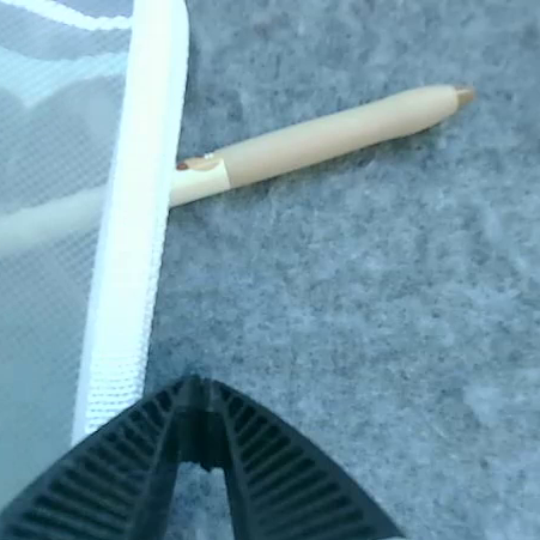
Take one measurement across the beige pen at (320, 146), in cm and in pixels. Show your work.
Physical span ≈ 1.1 cm
Edge pixels: (312, 120), (325, 161)
Apparent span = √((325 − 312)² + (161 − 120)²) = 43 px
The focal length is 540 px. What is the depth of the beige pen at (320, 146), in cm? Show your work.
Depth = focal length × physical span ÷ apparent span = 540 × 1.1 ÷ 43 = 13.8 cm
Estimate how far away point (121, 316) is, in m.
0.122
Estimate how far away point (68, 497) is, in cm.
9.0
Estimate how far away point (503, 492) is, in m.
0.130
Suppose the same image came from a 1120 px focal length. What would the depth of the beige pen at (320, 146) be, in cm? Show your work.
Depth = focal length × physical span ÷ apparent span = 1120 × 1.1 ÷ 43 = 28.7 cm
